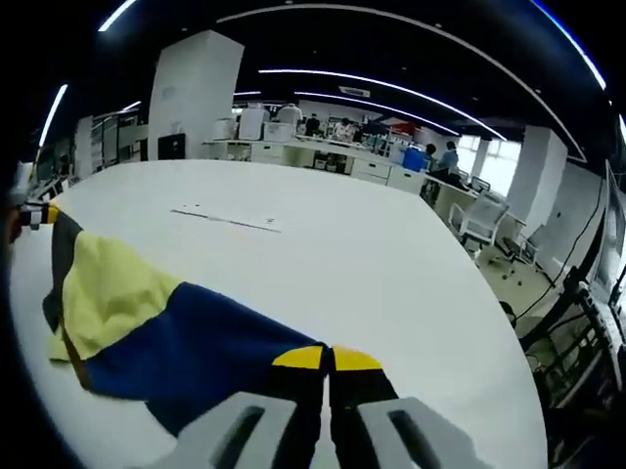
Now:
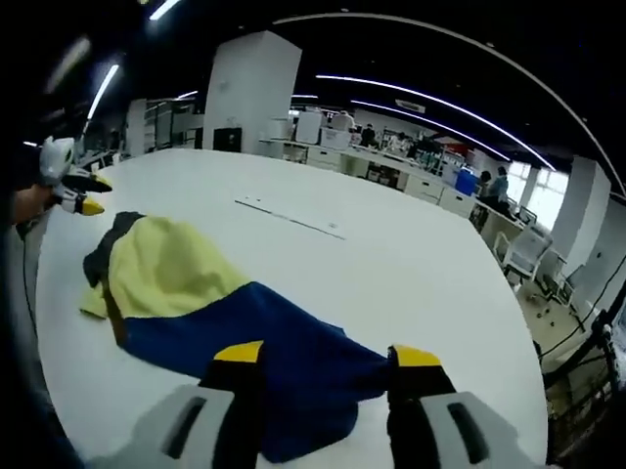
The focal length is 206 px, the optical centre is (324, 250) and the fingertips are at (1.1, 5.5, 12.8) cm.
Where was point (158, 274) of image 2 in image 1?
[97, 299]
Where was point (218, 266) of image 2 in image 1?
[148, 280]
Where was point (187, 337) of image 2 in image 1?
[132, 363]
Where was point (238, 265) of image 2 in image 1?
[169, 275]
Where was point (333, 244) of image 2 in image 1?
[273, 240]
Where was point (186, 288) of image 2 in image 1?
[124, 311]
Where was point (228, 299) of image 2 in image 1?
[163, 316]
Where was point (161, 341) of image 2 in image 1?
[113, 372]
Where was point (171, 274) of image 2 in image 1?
[107, 296]
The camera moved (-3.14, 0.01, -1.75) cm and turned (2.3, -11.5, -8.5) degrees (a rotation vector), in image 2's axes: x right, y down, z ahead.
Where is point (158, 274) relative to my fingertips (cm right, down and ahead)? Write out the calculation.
Match in image 1: (97, 299)
Lens distortion: too large to triangulate
Depth ≈ 20.1 cm
Right of the camera ≈ -21.2 cm
Down from the camera ≈ 3.1 cm
Offset = (right, down, depth) - fingertips = (-21.2, 3.1, 20.1) - (1.1, 5.5, 12.8) = (-22.3, -2.4, 7.3) cm
Between the fingers? no
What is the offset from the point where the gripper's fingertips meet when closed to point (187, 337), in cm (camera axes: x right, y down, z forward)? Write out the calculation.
Match in image 1: (132, 363)
Lens distortion: too large to triangulate
Depth ≈ 15.8 cm
Right of the camera ≈ -13.6 cm
Down from the camera ≈ 8.7 cm
Offset = (right, down, depth) - fingertips = (-13.6, 8.7, 15.8) - (1.1, 5.5, 12.8) = (-14.7, 3.2, 3.0) cm
Between the fingers? no
